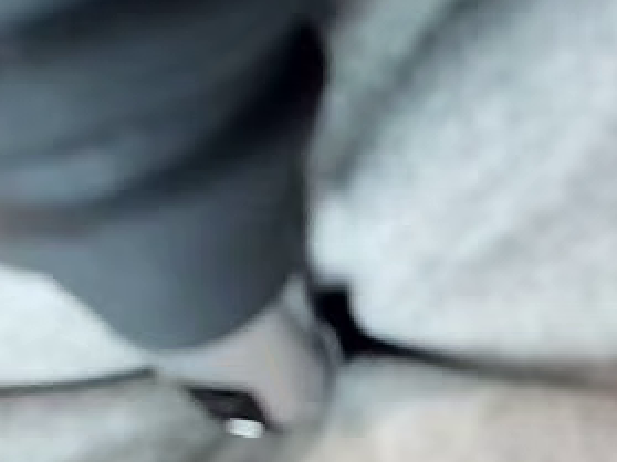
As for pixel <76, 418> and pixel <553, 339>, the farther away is pixel <76, 418>.
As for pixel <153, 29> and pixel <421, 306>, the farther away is pixel <421, 306>.
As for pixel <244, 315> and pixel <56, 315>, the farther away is pixel <56, 315>.
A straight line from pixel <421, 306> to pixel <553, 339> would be 1.7 centimeters long.
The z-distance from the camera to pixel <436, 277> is 8.3 centimeters.
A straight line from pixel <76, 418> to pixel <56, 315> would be 1.9 centimeters long.
